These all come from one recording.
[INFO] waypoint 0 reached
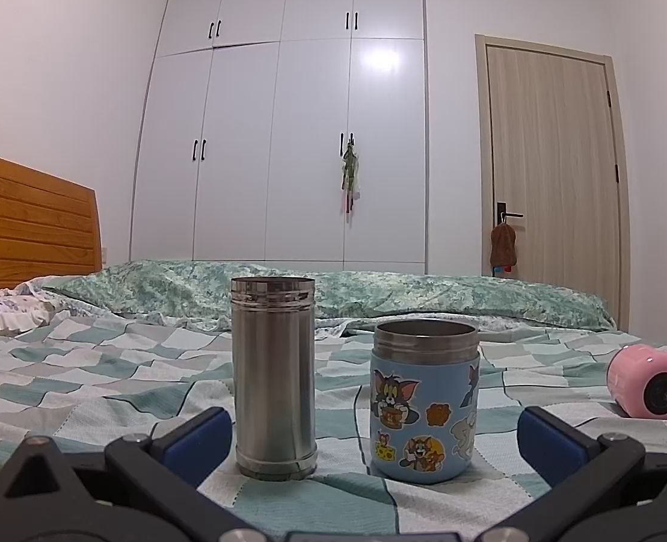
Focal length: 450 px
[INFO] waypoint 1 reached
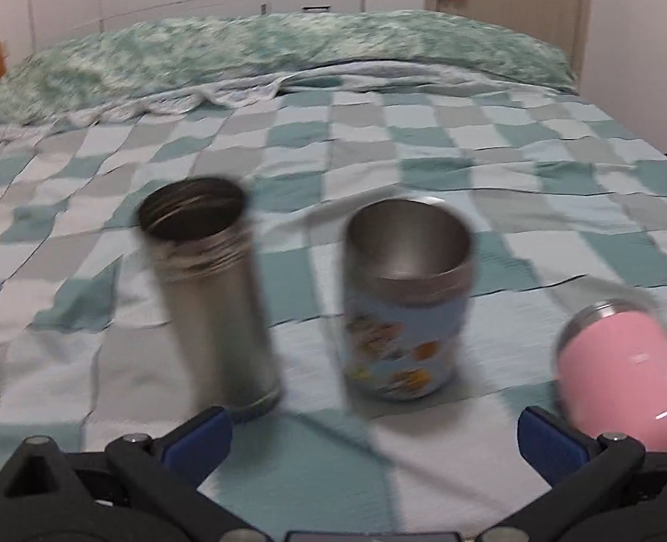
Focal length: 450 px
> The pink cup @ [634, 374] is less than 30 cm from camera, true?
Yes
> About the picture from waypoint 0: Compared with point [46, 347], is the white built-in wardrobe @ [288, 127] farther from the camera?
Yes
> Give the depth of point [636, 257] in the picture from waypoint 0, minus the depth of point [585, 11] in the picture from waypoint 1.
33 cm
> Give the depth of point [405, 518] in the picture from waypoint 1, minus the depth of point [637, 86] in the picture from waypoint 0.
-186 cm
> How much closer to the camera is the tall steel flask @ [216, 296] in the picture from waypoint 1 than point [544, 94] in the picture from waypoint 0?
210 cm
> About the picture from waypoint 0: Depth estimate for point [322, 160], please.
243 cm
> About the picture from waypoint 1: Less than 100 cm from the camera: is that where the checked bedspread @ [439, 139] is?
Yes
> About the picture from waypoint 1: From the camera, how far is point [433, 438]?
25 cm
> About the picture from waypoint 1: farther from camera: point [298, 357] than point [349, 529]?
Yes
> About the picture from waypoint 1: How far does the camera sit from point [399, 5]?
190 cm
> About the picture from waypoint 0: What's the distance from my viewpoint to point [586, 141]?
228 cm
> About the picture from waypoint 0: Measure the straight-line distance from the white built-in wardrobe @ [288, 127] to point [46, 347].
199 cm
